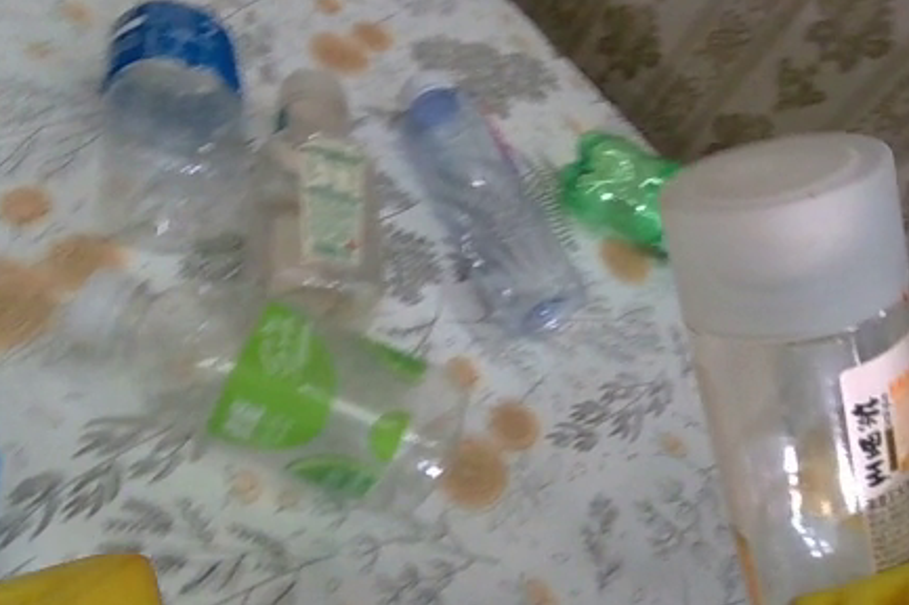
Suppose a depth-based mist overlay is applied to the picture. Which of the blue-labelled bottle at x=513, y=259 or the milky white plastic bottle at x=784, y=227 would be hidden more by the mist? the blue-labelled bottle
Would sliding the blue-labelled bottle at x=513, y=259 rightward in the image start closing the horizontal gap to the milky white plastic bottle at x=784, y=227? yes
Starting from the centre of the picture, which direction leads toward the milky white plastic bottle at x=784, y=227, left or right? right
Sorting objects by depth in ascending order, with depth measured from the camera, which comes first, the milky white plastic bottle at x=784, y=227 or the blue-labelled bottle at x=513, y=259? the milky white plastic bottle
